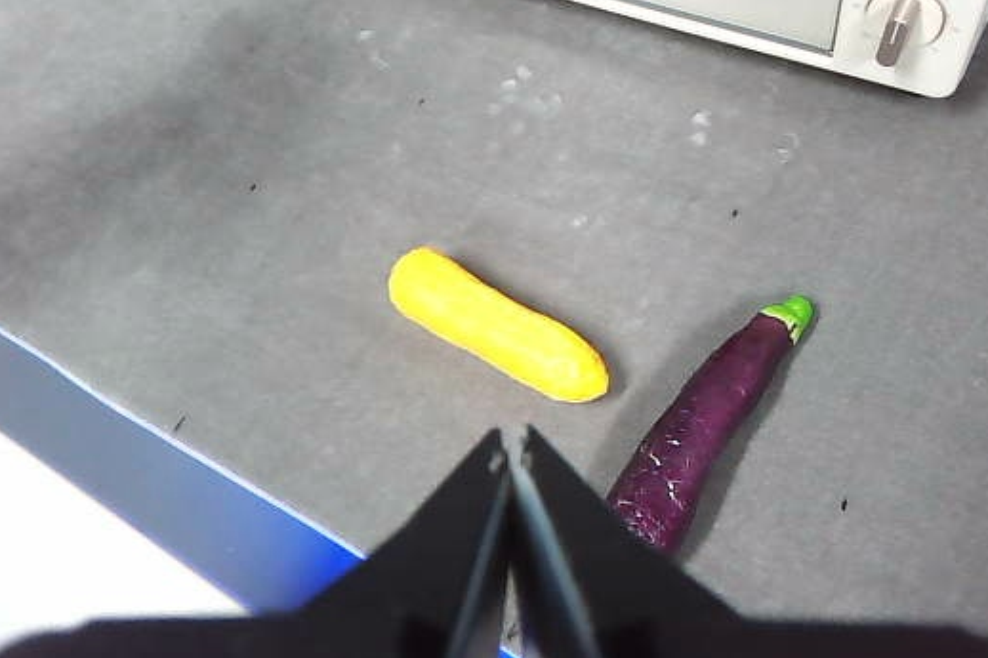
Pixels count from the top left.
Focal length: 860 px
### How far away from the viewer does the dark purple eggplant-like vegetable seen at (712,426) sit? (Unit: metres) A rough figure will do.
0.39 metres.

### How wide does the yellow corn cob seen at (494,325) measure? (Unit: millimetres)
34 millimetres.

